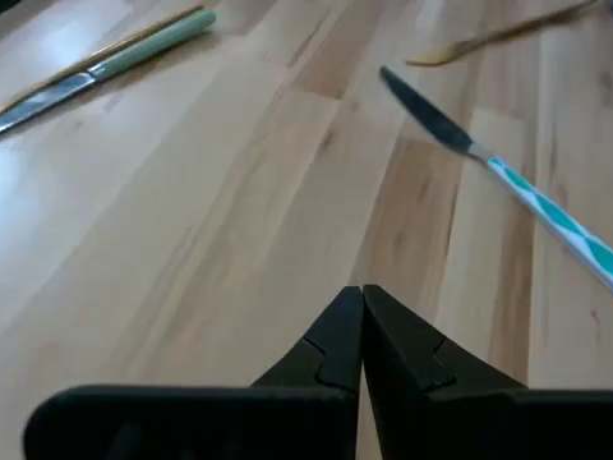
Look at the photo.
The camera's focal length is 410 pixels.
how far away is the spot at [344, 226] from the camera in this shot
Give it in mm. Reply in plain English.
The camera is separated from the spot at [344, 226] by 222 mm.
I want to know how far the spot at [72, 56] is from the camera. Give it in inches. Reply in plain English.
In this image, the depth of the spot at [72, 56] is roughly 11.9 in.
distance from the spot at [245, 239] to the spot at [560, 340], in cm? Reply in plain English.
The estimated distance from the spot at [560, 340] to the spot at [245, 239] is 16.0 cm.
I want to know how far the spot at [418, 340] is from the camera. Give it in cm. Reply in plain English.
The range from the camera to the spot at [418, 340] is 7.2 cm.
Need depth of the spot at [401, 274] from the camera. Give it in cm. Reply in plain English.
The camera sees the spot at [401, 274] at a depth of 20.6 cm.
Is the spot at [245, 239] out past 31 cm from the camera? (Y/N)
N.
